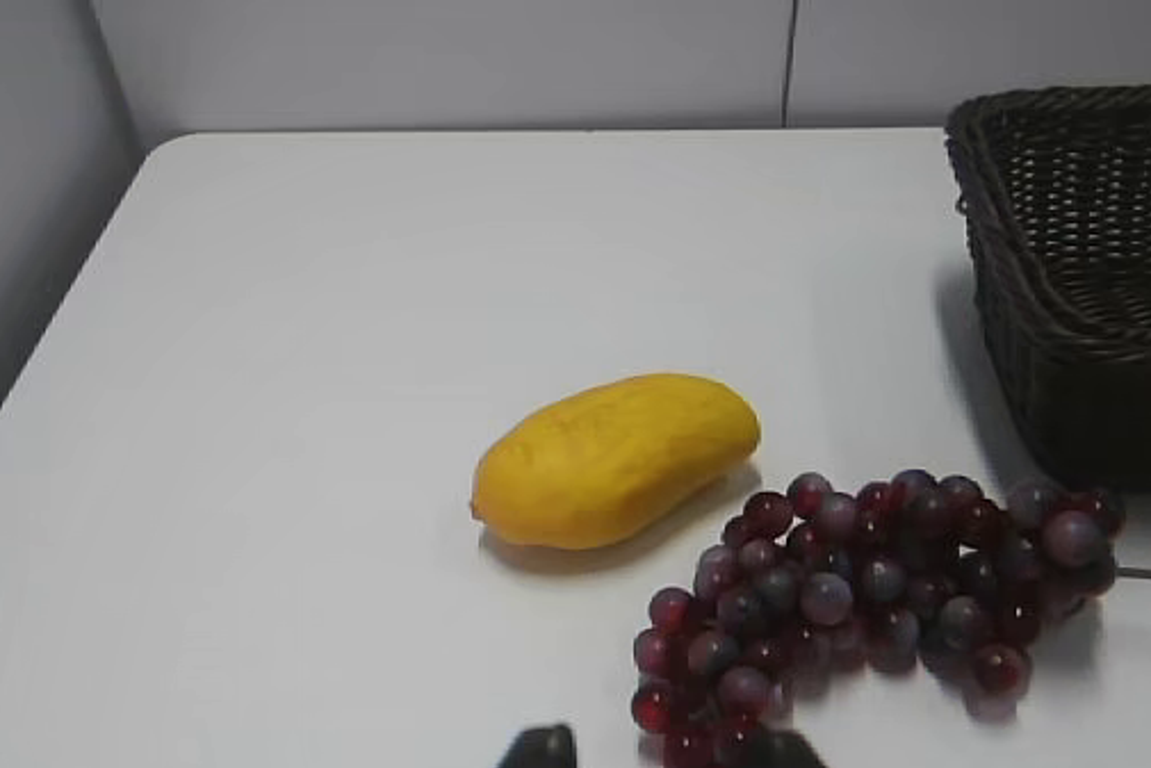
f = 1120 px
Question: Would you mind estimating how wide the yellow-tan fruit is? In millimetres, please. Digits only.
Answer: 61

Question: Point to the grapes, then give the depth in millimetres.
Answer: (860, 614), 400 mm

